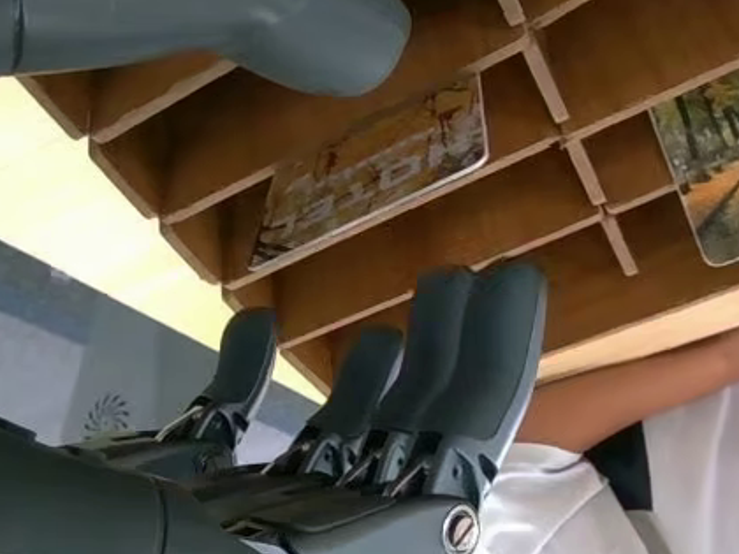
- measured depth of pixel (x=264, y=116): 6.9 inches
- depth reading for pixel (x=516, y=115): 6.4 inches
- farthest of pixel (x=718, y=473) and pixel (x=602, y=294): Pixel (x=718, y=473)
